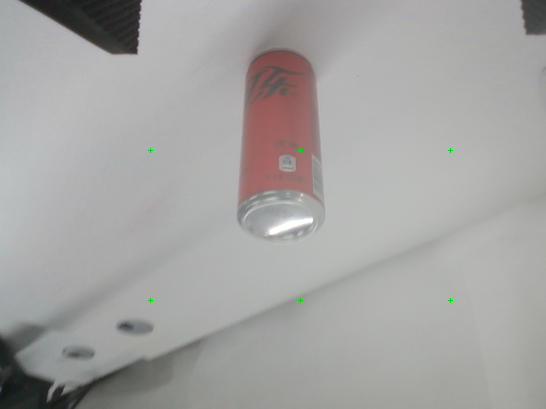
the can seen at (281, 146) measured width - 5.0 centimeters
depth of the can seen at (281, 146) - 30.9 centimeters
